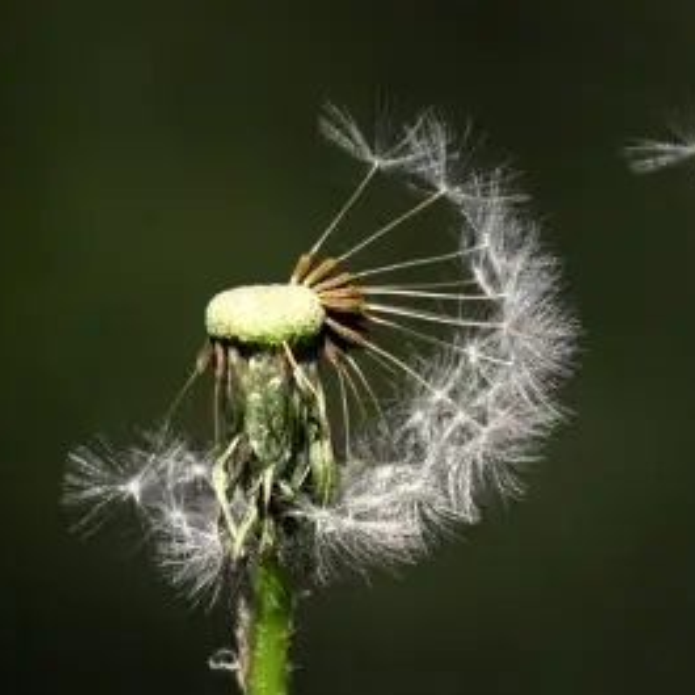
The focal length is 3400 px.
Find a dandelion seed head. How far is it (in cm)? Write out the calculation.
Pixel: (371, 344)
Edge pixels: (171, 580), (533, 224)
Size in pixels = √((533 - 171)² + (580 - 224)²) = 508 px
Actual size ≈ 3.9 cm
Depth = focal length × actual size / size in pixels = 3400 × 3.9 / 508 = 26.1 cm
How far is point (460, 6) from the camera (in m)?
0.33
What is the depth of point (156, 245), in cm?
32.9
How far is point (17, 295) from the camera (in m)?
0.33
